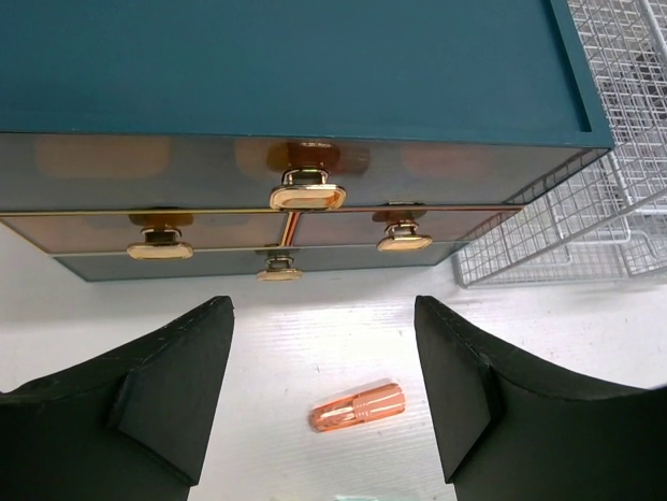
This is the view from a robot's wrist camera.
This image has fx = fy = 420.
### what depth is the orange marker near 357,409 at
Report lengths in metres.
0.364 metres

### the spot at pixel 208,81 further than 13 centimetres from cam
Yes

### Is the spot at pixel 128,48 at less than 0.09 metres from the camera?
No

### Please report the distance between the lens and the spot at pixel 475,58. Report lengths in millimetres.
223 millimetres

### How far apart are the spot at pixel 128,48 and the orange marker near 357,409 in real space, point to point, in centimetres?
31.0 centimetres

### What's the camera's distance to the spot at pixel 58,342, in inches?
13.6 inches

